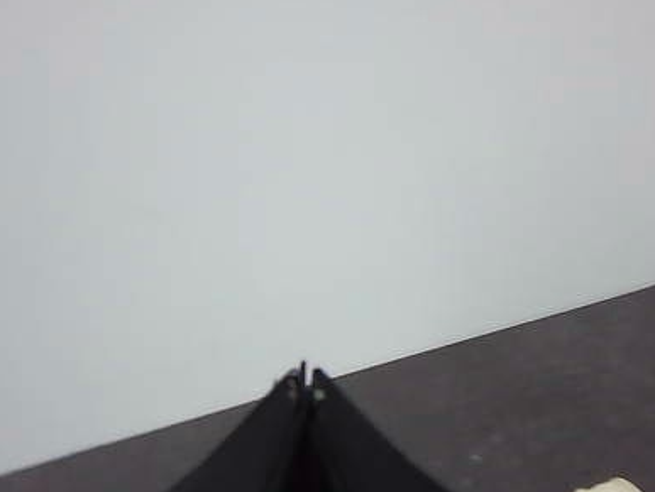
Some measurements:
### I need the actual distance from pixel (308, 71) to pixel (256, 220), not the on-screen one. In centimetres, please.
15.8 centimetres

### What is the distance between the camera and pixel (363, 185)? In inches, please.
31.0 inches

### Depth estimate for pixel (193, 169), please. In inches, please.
29.9 inches

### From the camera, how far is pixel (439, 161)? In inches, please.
31.3 inches

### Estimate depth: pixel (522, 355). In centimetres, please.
78.5 centimetres

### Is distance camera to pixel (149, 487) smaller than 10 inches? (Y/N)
N

